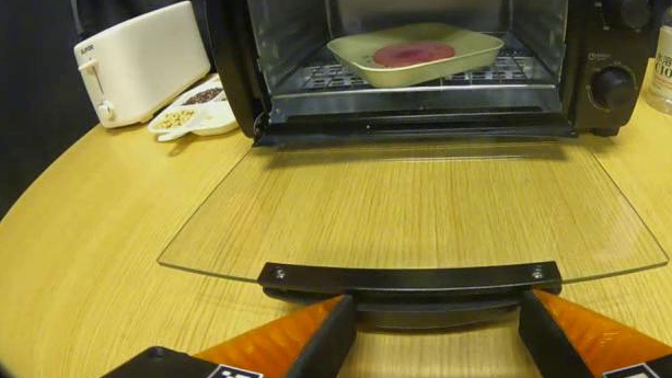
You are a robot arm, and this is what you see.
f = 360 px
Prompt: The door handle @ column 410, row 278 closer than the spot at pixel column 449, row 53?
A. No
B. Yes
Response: B. Yes

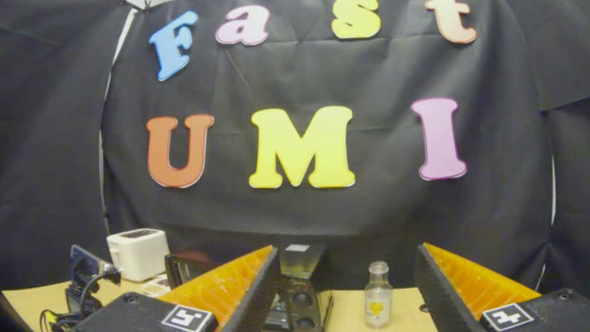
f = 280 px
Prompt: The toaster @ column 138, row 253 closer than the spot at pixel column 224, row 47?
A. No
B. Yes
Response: B. Yes

